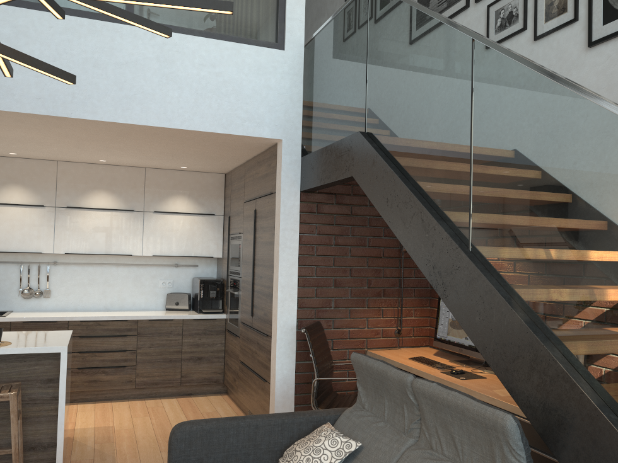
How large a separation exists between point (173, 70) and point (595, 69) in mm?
2781

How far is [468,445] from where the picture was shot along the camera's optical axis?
6.97ft

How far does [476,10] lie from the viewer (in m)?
4.33

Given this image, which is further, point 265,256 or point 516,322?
point 265,256

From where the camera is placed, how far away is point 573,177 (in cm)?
190

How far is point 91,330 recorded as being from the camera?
18.1 feet

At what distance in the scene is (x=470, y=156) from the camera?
244 cm

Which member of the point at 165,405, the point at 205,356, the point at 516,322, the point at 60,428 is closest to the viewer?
the point at 516,322

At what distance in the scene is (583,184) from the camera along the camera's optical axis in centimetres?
186

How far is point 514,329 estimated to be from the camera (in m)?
2.08

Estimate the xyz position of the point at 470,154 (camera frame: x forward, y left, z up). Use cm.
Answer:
(245, -70, 34)

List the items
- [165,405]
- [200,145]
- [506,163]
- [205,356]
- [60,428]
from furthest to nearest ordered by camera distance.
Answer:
1. [205,356]
2. [165,405]
3. [200,145]
4. [60,428]
5. [506,163]

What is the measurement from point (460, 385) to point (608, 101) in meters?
2.07

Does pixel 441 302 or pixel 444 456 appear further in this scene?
pixel 441 302

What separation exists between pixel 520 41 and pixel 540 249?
236 cm

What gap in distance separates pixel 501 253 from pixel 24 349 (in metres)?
3.08

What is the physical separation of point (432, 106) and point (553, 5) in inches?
59.3

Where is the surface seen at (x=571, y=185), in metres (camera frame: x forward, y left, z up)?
(1.91, -0.90, 0.16)

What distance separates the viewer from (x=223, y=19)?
14.0ft

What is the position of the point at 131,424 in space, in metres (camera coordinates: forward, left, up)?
(4.83, 1.53, -1.67)

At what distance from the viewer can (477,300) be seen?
7.51 feet

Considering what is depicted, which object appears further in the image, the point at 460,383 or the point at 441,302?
the point at 441,302

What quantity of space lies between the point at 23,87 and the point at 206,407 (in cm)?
330
